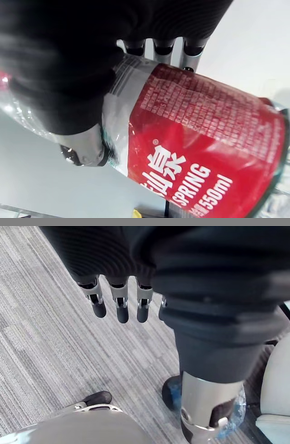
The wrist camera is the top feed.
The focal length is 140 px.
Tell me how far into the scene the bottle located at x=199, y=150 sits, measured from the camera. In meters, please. 0.066 m
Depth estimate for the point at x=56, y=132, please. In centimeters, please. 6.2 cm
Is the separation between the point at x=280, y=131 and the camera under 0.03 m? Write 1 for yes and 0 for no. 0
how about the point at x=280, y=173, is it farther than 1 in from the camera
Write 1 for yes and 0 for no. 1
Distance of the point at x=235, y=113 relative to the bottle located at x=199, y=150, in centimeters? 2.6 cm
